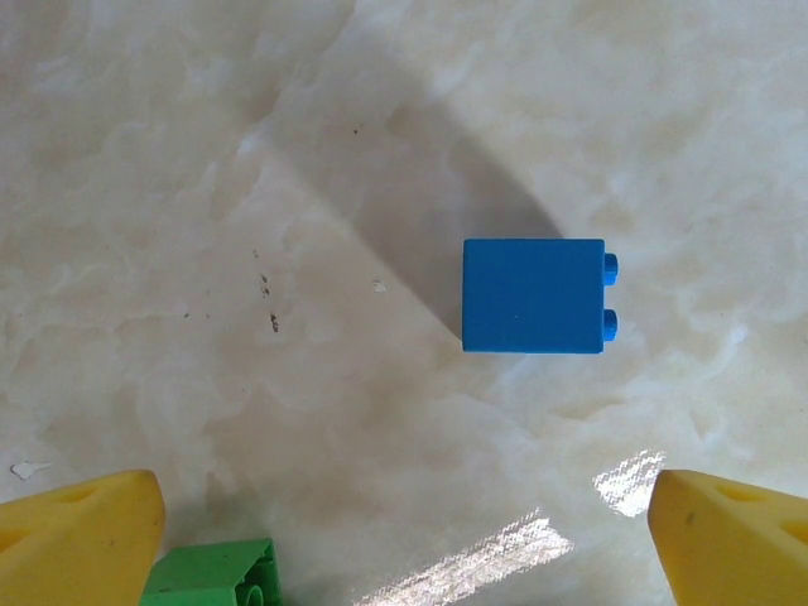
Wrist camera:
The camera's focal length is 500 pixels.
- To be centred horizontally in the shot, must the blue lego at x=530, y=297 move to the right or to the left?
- left
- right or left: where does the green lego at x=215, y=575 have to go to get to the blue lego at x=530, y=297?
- right
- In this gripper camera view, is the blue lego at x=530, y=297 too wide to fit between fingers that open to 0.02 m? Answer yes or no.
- yes
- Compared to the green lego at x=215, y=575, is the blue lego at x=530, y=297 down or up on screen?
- up
